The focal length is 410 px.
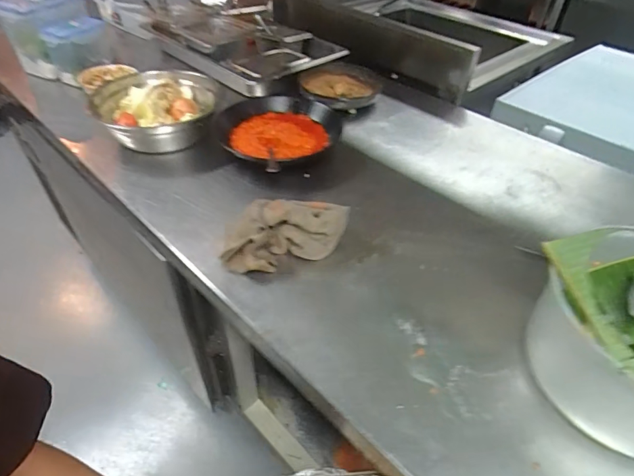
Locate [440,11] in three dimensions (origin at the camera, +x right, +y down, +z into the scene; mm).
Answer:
(511, -932, 1708)

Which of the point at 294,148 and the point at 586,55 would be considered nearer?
the point at 294,148

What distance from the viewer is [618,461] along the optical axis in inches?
17.01

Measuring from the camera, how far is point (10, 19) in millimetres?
998

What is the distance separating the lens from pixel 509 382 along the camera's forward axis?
0.487 metres

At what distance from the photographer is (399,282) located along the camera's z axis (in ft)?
1.926

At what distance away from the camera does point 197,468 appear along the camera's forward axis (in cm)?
121.7

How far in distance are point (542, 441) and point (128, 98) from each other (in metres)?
0.912

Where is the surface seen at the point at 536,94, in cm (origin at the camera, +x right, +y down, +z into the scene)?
(59.0, -38.6, 111.4)

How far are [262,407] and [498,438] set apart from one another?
0.779 m

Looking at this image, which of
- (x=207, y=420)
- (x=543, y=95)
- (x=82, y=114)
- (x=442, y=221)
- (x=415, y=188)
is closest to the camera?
(x=442, y=221)

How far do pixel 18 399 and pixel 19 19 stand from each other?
1.034 metres

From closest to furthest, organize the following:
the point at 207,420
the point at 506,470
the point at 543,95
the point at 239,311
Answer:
the point at 506,470 → the point at 239,311 → the point at 543,95 → the point at 207,420

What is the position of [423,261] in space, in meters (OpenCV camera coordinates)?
(0.159, 0.034, 0.619)

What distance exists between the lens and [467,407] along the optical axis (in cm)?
45.9

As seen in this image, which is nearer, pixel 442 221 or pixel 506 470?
pixel 506 470

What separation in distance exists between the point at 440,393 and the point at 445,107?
848 millimetres

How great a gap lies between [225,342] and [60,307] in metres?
1.119

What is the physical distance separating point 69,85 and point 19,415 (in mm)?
951

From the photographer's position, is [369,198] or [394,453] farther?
[369,198]

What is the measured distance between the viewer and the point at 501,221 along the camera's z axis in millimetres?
700

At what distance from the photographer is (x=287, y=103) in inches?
35.51

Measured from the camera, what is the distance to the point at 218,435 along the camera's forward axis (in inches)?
49.22
